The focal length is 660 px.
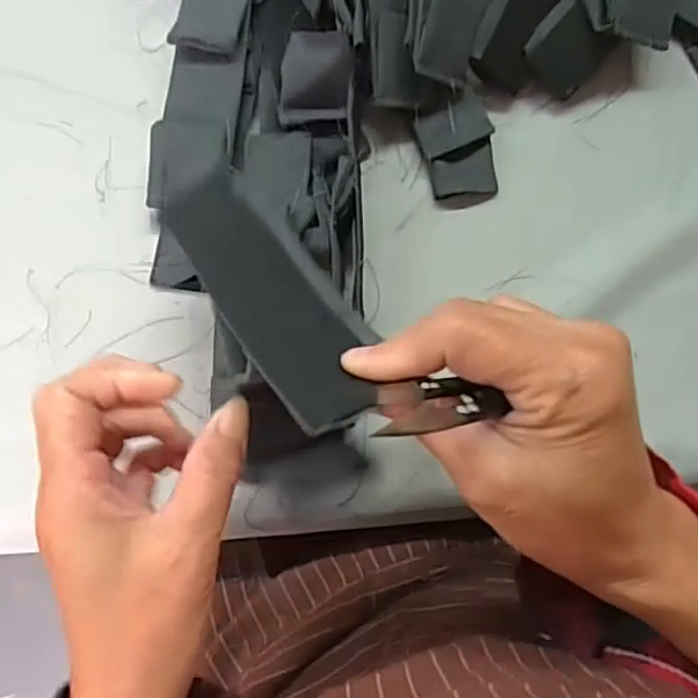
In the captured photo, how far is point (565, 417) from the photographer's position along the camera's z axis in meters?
0.189

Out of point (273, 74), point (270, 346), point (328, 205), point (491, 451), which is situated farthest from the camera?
point (273, 74)

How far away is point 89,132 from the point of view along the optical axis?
0.417 meters

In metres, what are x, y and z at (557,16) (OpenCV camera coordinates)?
(0.131, -0.209, 0.413)

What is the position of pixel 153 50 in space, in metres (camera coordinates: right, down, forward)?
(-0.127, -0.195, 0.429)

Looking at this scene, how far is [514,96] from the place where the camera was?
0.424 m

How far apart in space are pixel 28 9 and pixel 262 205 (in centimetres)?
22.3

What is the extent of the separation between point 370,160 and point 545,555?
0.278 meters

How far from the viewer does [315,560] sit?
16.29 inches

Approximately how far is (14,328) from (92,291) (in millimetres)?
49

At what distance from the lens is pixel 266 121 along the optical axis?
405mm

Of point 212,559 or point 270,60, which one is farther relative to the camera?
point 270,60

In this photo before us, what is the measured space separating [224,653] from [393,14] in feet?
1.274

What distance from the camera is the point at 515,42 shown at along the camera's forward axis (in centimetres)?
41.1

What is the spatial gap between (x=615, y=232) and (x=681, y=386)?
10.2 cm

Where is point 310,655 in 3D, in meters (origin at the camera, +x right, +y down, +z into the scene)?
(-0.021, 0.170, 0.364)

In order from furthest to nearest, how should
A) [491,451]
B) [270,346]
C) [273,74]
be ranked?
[273,74] > [270,346] > [491,451]

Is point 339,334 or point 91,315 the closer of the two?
point 339,334

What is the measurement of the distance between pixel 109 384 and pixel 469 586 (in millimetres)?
269

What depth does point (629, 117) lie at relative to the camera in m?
0.429

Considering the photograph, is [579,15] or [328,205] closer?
[328,205]

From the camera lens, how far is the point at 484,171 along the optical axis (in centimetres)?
41.4

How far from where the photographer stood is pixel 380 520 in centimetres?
38.1
